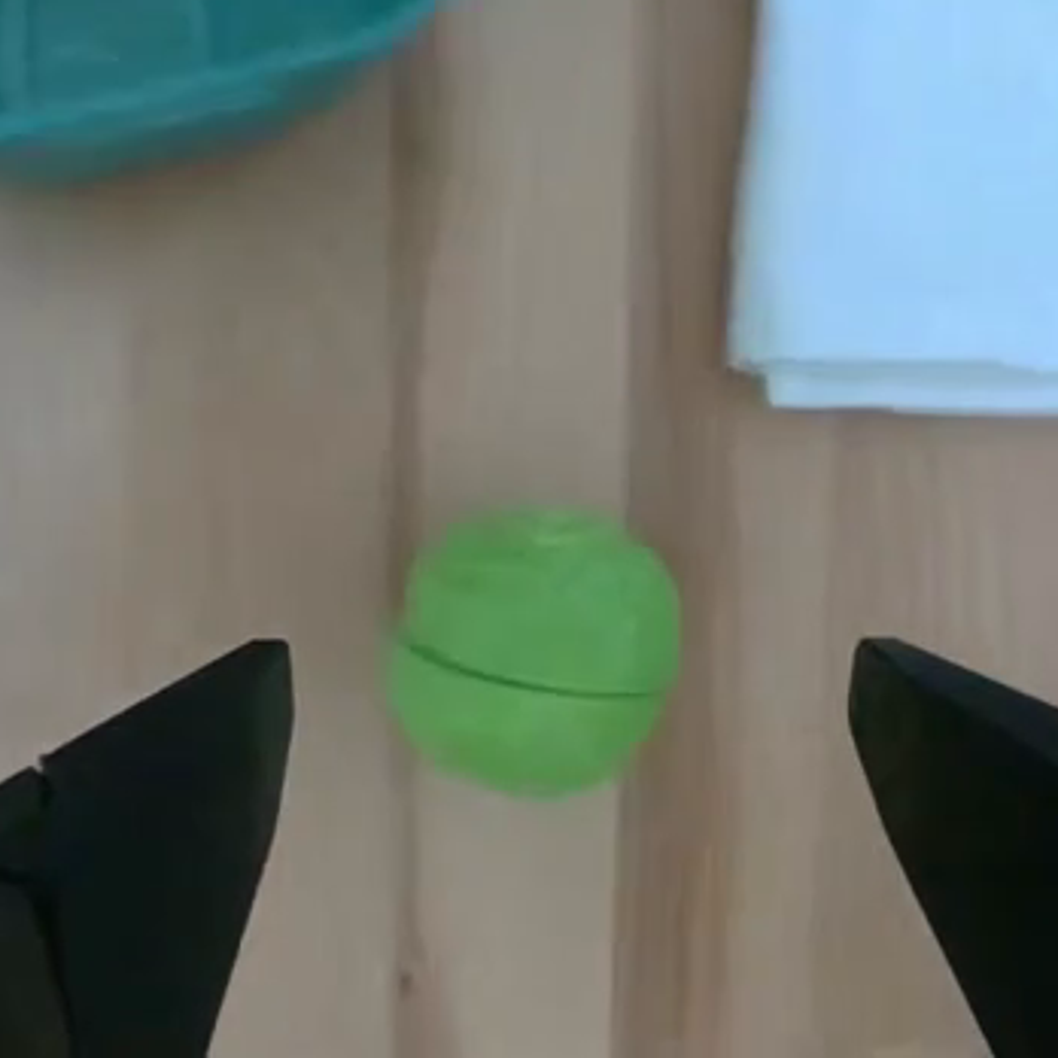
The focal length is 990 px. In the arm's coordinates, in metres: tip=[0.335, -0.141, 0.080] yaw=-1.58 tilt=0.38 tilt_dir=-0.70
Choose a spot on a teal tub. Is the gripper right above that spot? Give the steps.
Teal tub: at (31, 74)
Spot straight below the gripper: (483, 626)
Error right in the picture ≈ -0.070 m
Error up in the picture ≈ 0.091 m
Picture right, in the arm's axes = (cos(yaw), sin(yaw)) = (cos(-1.58), sin(-1.58)) = (-0.009, -1.000)
Picture up, in the arm's axes = (-sin(yaw), cos(yaw)) = (1.000, -0.009)
Move = error right × picture right + error up × picture up = -0.070 × (-0.009, -1.000) + 0.091 × (1.000, -0.009) = (0.092, 0.069) m
Target = tip + move = (0.335, -0.141) + (0.092, 0.069) = (0.427, -0.072) m
Length of the move = √(0.092² + 0.069²) = 0.115 m
Lined up (within 0.02 m)? 0.115 ≥ 0.02, so no
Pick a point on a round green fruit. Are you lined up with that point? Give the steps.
Round green fruit: at (533, 649)
Spot straight below the gripper: (483, 626)
Error right in the picture ≈ 0.008 m
Error up in the picture ≈ -0.003 m
Picture right, in the arm's axes = (cos(yaw), sin(yaw)) = (cos(-1.58), sin(-1.58)) = (-0.009, -1.000)
Picture up, in the arm's axes = (-sin(yaw), cos(yaw)) = (1.000, -0.009)
Move = error right × picture right + error up × picture up = 0.008 × (-0.009, -1.000) + (-0.003) × (1.000, -0.009) = (-0.003, -0.008) m
Target = tip + move = (0.335, -0.141) + (-0.003, -0.008) = (0.332, -0.149) m
Length of the move = √((-0.003)² + (-0.008)²) = 0.009 m
Lined up (within 0.02 m)? 0.009 < 0.02, so yes
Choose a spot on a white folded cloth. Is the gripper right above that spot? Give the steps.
White folded cloth: at (1004, 174)
Spot straight below the gripper: (483, 626)
Error right in the picture ≈ 0.107 m
Error up in the picture ≈ 0.082 m
Picture right, in the arm's axes = (cos(yaw), sin(yaw)) = (cos(-1.58), sin(-1.58)) = (-0.009, -1.000)
Picture up, in the arm's axes = (-sin(yaw), cos(yaw)) = (1.000, -0.009)
Move = error right × picture right + error up × picture up = 0.107 × (-0.009, -1.000) + 0.082 × (1.000, -0.009) = (0.081, -0.108) m
Target = tip + move = (0.335, -0.141) + (0.081, -0.108) = (0.416, -0.249) m
Length of the move = √(0.081² + (-0.108)²) = 0.135 m
Lined up (within 0.02 m)? 0.135 ≥ 0.02, so no
